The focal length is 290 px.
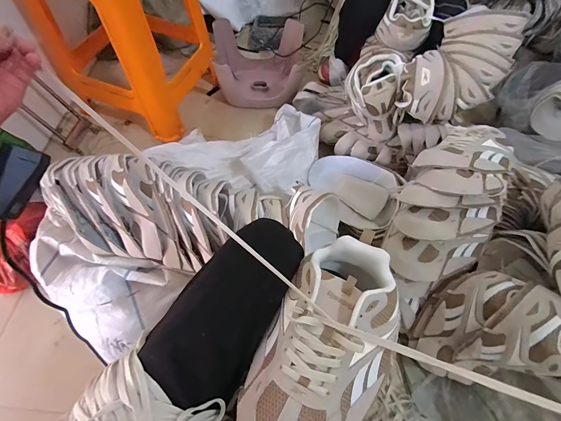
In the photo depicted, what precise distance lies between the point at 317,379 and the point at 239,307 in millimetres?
114

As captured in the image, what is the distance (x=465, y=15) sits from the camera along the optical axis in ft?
2.23

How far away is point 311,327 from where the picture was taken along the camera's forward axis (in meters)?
0.31

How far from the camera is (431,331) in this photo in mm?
591

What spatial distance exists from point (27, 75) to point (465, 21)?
0.85 meters

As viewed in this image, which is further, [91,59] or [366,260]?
[91,59]

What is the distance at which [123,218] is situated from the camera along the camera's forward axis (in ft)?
1.95

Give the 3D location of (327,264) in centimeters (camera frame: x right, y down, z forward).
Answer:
(7.0, 8.0, 42.3)

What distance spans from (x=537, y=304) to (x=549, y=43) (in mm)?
1264

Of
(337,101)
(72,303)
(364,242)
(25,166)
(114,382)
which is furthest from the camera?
(337,101)

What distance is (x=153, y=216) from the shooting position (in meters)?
0.58

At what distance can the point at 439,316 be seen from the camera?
573mm

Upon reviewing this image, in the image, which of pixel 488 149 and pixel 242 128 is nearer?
pixel 488 149

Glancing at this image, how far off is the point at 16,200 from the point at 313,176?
0.64 meters

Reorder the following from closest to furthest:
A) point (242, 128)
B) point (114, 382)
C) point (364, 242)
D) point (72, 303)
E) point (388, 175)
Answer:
point (114, 382)
point (364, 242)
point (72, 303)
point (388, 175)
point (242, 128)

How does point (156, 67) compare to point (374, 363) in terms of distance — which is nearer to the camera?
point (374, 363)

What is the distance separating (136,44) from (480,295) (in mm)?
949

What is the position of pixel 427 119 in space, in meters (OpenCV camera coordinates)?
(0.352, -0.218, 0.688)

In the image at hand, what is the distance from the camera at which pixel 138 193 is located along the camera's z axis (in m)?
0.57

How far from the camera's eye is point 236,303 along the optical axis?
34.2 cm

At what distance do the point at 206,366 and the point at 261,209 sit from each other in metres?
0.36

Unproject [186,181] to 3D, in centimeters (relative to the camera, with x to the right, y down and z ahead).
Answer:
(-19.3, -5.9, 59.3)

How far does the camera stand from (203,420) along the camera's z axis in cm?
31.0
